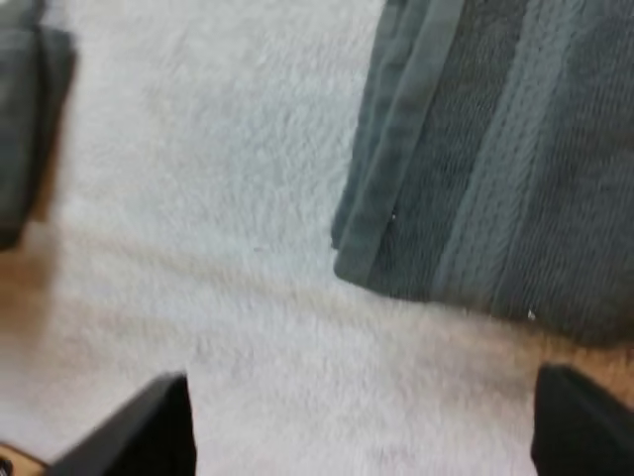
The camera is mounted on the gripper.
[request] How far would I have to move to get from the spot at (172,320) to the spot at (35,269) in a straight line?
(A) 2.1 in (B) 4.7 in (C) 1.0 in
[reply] B
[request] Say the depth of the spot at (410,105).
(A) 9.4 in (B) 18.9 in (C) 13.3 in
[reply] A
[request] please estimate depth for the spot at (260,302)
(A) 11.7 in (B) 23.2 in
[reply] A
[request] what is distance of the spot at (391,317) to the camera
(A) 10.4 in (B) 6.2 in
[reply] A
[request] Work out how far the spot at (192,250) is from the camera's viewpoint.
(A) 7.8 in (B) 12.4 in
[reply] B
